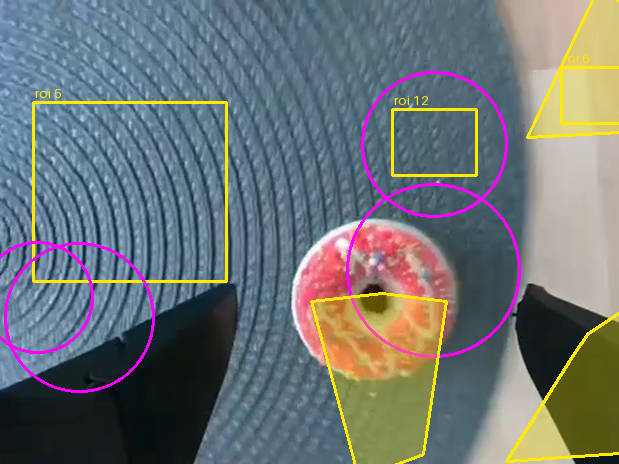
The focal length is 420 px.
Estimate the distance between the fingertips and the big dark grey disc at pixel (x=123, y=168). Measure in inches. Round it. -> roughly 4 inches
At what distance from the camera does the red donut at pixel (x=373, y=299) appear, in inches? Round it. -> Roughly 5 inches from the viewpoint.
